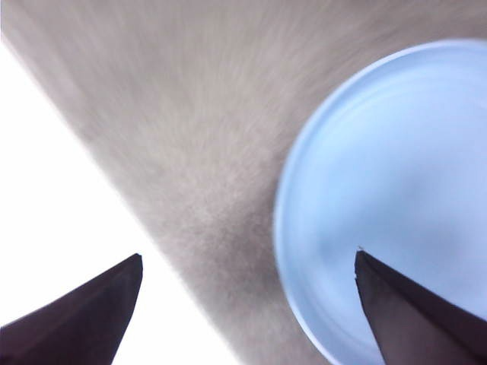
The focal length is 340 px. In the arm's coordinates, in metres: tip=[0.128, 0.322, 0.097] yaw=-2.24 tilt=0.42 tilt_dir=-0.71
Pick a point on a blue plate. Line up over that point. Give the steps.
Blue plate: at (384, 176)
Where the gripper would land: (247, 238)
Gap right in the image ≈ 0.075 m
Gap up in the image ≈ 0.037 m
Image right, in the arm's axes = (cos(yaw), sin(yaw)) = (cos(-2.24), sin(-2.24)) = (-0.620, -0.784)
Image up, in the arm's axes = (-sin(yaw), cos(yaw)) = (0.784, -0.620)
Move = gap right × image right + gap up × image up = 0.075 × (-0.620, -0.784) + 0.037 × (0.784, -0.620) = (-0.017, -0.082) m
New position = tip + move = (0.128, 0.322) + (-0.017, -0.082) = (0.111, 0.240) m
Distance to move = √((-0.017)² + (-0.082)²) = 0.084 m
Lined up to begin with (within 0.02 m)? 0.084 ≥ 0.02, so no
